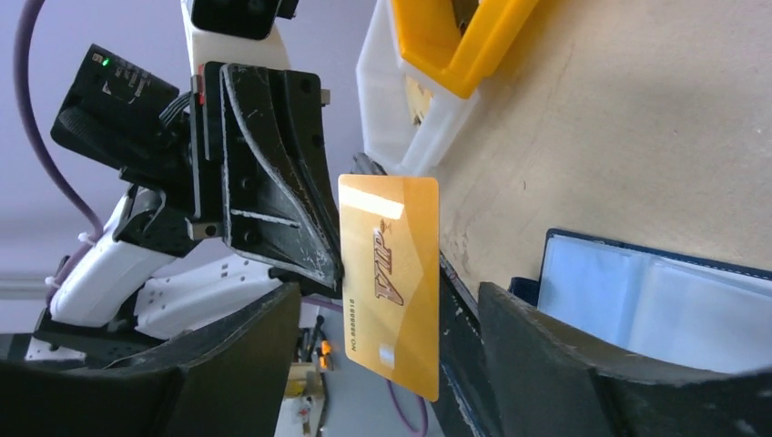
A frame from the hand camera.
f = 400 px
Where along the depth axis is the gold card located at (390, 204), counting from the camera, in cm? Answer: 15.2 cm.
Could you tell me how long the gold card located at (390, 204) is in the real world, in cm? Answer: 8.5 cm.
